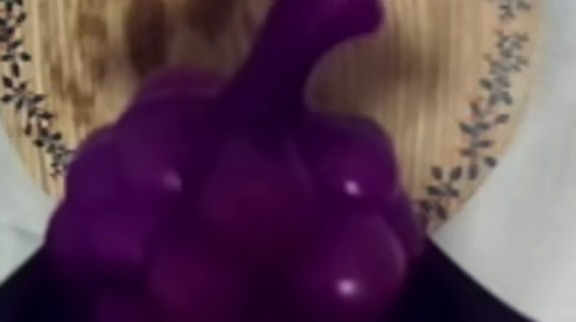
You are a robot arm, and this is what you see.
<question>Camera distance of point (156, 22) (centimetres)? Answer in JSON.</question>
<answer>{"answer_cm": 32.7}</answer>
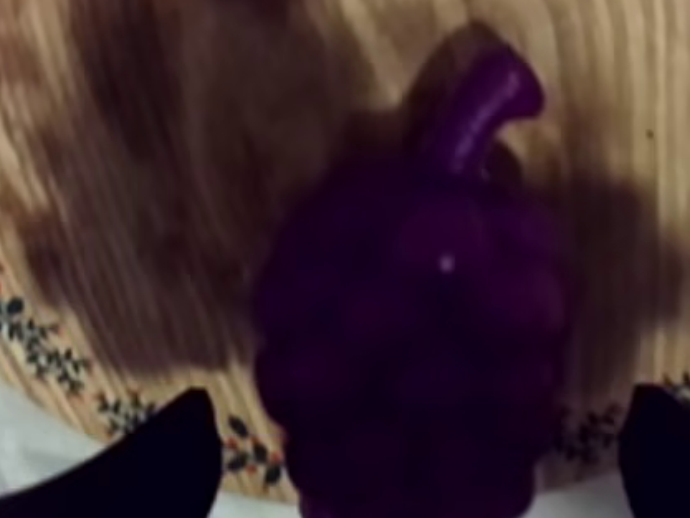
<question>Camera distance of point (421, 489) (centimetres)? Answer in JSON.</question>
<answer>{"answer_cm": 11.4}</answer>
